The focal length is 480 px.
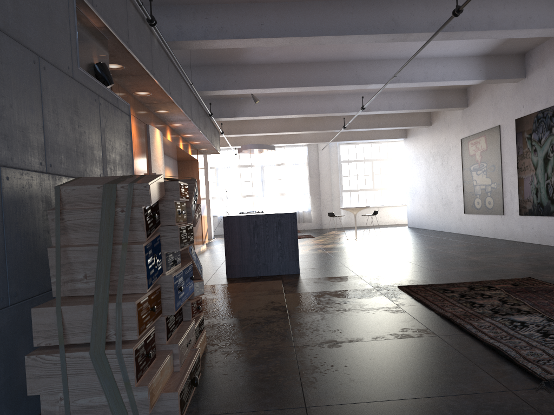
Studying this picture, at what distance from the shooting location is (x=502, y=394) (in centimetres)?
252

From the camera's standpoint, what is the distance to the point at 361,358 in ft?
10.6

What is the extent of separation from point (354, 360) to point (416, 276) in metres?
3.61

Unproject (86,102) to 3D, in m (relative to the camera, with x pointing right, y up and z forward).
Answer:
(-1.57, 0.86, 3.57)

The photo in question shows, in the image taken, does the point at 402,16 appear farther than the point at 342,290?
Yes

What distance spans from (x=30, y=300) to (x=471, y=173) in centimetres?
1213

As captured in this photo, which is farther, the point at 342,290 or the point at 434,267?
the point at 434,267

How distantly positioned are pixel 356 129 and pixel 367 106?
116 inches

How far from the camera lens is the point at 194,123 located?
356 inches

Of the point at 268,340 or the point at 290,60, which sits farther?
the point at 290,60

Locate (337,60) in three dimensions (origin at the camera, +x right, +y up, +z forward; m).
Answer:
(0.81, 3.20, 9.74)

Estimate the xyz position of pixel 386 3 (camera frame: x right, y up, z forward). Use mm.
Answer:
(1282, 3095, 6906)

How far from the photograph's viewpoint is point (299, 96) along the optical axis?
41.5 ft

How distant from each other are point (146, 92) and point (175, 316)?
445cm

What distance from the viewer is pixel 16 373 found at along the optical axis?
2400mm

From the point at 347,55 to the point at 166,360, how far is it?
8169mm

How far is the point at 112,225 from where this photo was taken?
231 cm

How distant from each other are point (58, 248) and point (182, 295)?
2.94ft

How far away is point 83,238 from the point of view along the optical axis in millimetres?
2403

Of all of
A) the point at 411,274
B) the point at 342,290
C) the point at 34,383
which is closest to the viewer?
the point at 34,383

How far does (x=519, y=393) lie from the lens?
8.30 feet

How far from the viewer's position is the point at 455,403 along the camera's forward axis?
2.45 metres

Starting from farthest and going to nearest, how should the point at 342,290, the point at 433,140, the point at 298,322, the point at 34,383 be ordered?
the point at 433,140, the point at 342,290, the point at 298,322, the point at 34,383
